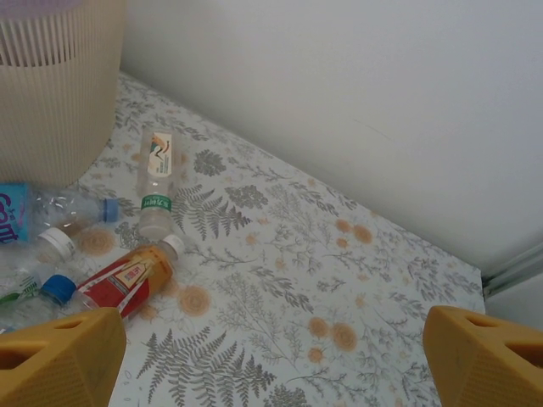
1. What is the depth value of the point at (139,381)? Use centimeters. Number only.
35.5
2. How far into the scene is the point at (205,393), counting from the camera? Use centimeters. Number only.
37.0
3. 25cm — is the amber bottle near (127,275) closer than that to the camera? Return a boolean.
false
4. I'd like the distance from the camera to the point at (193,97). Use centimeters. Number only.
69.9
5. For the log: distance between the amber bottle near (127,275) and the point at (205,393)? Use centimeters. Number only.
15.7
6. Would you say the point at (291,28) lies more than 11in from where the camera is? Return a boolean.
true
